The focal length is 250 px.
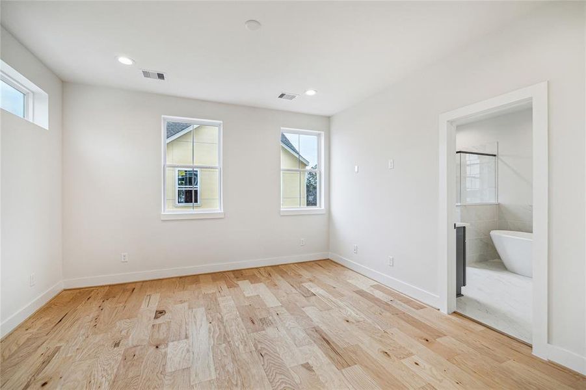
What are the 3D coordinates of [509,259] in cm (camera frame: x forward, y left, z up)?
(394, -337, -100)

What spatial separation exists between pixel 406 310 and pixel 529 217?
11.0 feet

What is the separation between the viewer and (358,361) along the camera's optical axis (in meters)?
1.86

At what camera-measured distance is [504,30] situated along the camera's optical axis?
2.13 metres

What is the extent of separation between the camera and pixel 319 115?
15.3 ft

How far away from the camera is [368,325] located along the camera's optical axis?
2.36m

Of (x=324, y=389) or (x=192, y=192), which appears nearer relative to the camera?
(x=324, y=389)

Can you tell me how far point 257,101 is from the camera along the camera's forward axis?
392 centimetres

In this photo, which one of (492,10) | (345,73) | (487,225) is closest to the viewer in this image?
(492,10)

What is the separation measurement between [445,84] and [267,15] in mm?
1921

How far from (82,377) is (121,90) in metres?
3.31

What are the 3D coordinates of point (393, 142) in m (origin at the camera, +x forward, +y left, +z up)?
(3.32, -1.31, 0.69)

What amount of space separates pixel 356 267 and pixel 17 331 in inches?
152

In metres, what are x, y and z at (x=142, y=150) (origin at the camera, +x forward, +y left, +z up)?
(3.58, 2.13, 0.63)

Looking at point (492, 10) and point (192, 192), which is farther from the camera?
point (192, 192)

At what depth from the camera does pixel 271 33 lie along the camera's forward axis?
7.30 feet

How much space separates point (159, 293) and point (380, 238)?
2980 millimetres

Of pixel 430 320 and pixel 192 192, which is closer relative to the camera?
pixel 430 320

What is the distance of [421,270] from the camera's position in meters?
2.93

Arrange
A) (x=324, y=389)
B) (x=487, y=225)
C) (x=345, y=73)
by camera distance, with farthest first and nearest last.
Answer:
1. (x=487, y=225)
2. (x=345, y=73)
3. (x=324, y=389)

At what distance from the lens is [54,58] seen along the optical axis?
2.64m

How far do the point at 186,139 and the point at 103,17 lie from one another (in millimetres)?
1997

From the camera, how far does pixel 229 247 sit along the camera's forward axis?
406 centimetres
